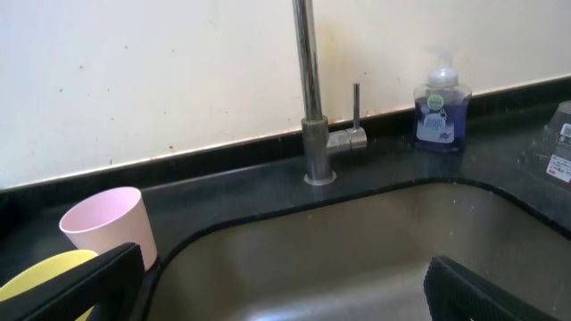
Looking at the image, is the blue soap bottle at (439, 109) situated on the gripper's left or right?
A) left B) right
B
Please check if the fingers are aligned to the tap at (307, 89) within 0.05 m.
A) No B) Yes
B
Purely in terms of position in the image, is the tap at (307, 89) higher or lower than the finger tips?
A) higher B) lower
A
